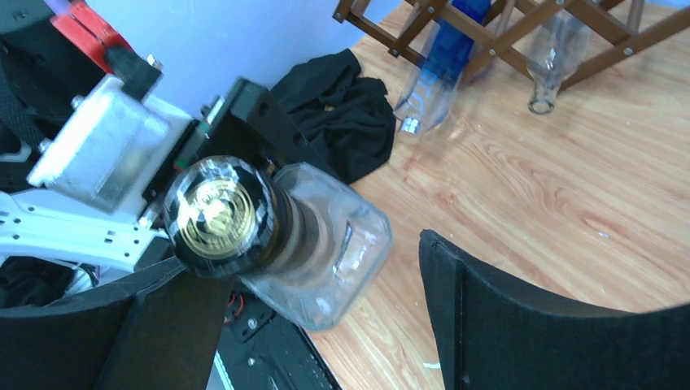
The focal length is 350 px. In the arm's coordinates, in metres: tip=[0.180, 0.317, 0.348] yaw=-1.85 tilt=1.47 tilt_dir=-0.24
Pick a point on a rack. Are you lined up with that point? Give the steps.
Rack: pixel (505, 36)
Where the gripper would land if it went straight down: (339, 251)
Gap right in the picture ≈ 0.156 m
Gap up in the picture ≈ 0.361 m
Picture right, in the arm's axes = (cos(yaw), sin(yaw)) = (cos(-1.85), sin(-1.85)) = (-0.276, -0.961)
Picture up, in the arm's axes = (-sin(yaw), cos(yaw)) = (0.961, -0.276)
Move = gap right × picture right + gap up × picture up = 0.156 × (-0.276, -0.961) + 0.361 × (0.961, -0.276) = (0.304, -0.250) m
New position = tip + move = (0.180, 0.317) + (0.304, -0.250) = (0.484, 0.067) m
Length of the move = √(0.304² + (-0.250)²) = 0.394 m
Lined up (within 0.02 m)? 0.394 ≥ 0.02, so no
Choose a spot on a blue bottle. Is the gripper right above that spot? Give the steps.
Blue bottle: pixel (451, 49)
Where the gripper would land if it went straight down: (339, 251)
Gap right in the picture ≈ 0.088 m
Gap up in the picture ≈ 0.387 m
Picture right, in the arm's axes = (cos(yaw), sin(yaw)) = (cos(-1.85), sin(-1.85)) = (-0.276, -0.961)
Picture up, in the arm's axes = (-sin(yaw), cos(yaw)) = (0.961, -0.276)
Move = gap right × picture right + gap up × picture up = 0.088 × (-0.276, -0.961) + 0.387 × (0.961, -0.276) = (0.348, -0.191) m
New position = tip + move = (0.180, 0.317) + (0.348, -0.191) = (0.528, 0.126) m
Length of the move = √(0.348² + (-0.191)²) = 0.397 m
Lined up (within 0.02 m)? 0.397 ≥ 0.02, so no
